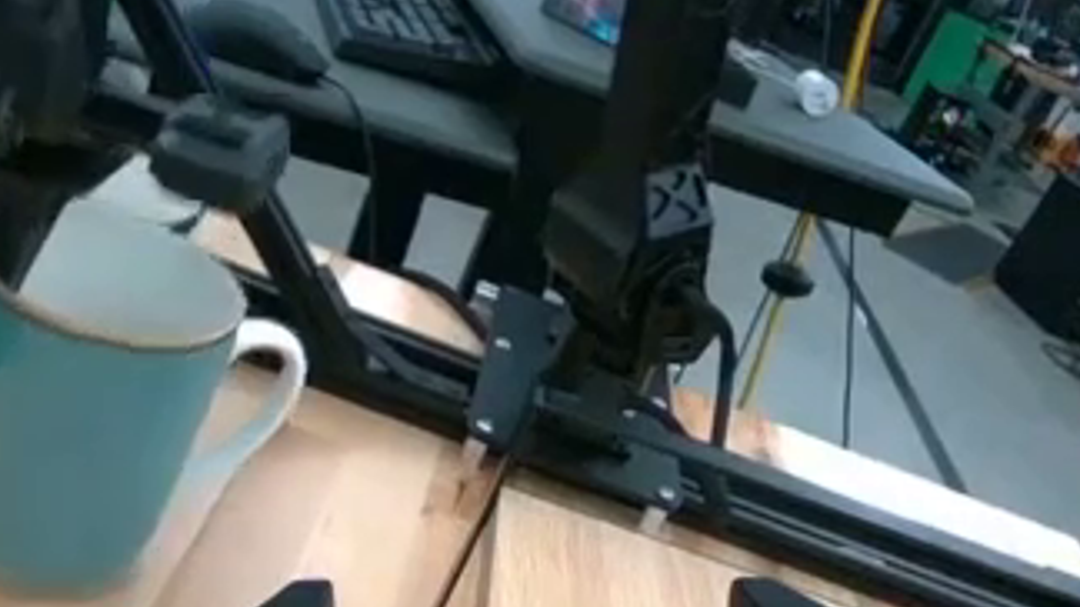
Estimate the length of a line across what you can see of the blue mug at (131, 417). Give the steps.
Actual size ≈ 13.3 cm
Edges: (131, 225), (131, 568)
Size in pixels = 568 - 225 = 343 px
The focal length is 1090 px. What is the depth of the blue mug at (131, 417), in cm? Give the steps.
Depth = focal length * actual size / size in pixels = 1090 * 13.3 / 343 = 42.3 cm
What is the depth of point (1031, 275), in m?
4.494
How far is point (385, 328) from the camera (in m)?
0.658
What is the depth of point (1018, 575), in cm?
66.0
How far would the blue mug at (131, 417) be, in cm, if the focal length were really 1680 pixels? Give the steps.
Depth = focal length * actual size / size in pixels = 1680 * 13.3 / 343 = 65.1 cm
